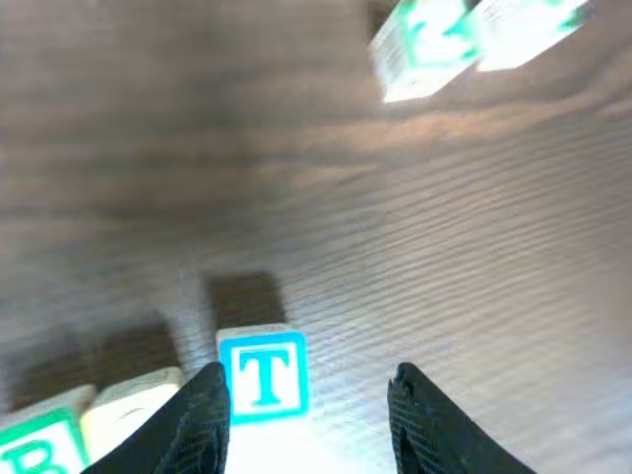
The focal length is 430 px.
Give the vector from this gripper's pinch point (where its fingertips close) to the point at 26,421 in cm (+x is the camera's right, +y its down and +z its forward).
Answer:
(-8.6, 2.3, 3.3)

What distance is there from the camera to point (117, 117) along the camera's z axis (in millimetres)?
173

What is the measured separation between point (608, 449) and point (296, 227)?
19.7 centimetres

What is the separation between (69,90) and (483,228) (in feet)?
0.64

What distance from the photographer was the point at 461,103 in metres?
0.22

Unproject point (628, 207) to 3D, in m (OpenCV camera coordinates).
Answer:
(0.174, -0.016, 0.240)

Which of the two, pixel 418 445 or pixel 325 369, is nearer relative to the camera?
pixel 418 445

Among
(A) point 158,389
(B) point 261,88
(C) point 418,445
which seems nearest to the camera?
(C) point 418,445

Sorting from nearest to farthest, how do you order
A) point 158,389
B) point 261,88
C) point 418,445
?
point 418,445 < point 158,389 < point 261,88

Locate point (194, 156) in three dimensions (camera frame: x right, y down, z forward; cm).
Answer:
(-5.1, -3.4, 17.9)

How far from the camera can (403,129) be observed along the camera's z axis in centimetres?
20.7

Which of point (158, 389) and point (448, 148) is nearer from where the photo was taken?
point (158, 389)

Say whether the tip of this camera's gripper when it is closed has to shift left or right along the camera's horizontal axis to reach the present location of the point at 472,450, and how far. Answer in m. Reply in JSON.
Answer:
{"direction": "right", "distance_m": 0.025}

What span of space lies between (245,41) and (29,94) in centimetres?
9.1

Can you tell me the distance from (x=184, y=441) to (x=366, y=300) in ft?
0.45

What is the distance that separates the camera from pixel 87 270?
16.4 cm

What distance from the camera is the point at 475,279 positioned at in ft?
0.69

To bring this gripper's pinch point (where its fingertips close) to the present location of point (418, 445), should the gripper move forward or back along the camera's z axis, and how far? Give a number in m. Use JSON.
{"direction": "back", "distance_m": 0.021}

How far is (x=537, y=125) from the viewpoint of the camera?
0.752 ft

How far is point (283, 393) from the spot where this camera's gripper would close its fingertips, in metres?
0.06

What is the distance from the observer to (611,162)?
24.0 centimetres

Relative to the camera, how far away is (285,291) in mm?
184

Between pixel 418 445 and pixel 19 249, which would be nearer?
pixel 418 445

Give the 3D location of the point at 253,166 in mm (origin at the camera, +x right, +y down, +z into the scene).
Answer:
(-27, -31, 186)

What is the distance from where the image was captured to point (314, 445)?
181 millimetres

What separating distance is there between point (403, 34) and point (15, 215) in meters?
0.17

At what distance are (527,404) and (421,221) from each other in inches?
4.10
